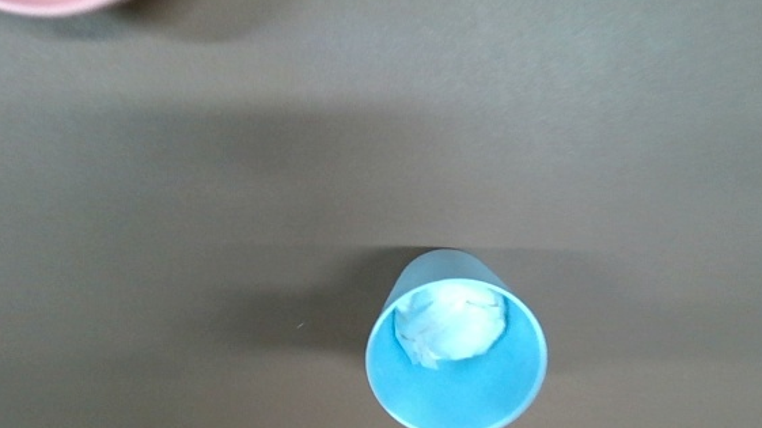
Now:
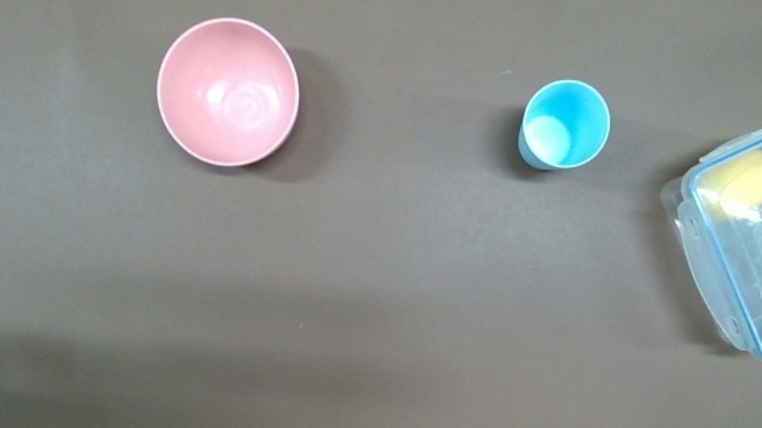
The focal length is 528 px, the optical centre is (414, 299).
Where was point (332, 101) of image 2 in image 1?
out of view
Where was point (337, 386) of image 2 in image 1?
[375, 416]
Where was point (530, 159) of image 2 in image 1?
out of view
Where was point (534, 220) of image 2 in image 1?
[752, 74]
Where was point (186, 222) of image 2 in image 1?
[30, 153]
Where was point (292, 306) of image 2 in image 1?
[274, 293]
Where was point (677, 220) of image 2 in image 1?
out of view
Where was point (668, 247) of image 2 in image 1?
out of view
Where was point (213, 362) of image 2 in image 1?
[155, 398]
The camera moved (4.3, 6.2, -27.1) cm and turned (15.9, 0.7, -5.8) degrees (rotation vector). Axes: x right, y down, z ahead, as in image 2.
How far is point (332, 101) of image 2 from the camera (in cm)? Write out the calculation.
Same point in image 1: out of view, so can't triangulate
Depth by eye ≈ 53.5 cm
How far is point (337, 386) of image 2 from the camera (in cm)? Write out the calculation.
Same point in image 1: (375, 416)
Lens distortion: small
Without the rotation = (375, 416) rotated by (-15.9, -0.7, 5.8) degrees = (343, 579)
Disparity in y = 579 - 386 = 193 px
Pixels from centre = 579 - 299 = 280 px
Depth = (focal length * move down - pixels from centre * move ahead) / disparity = (528 * 6.2 - 280 * (-27.1)) / 193 = (3273.6 - (-7588)) / 193 = 10861.6 / 193 = 56.3 cm
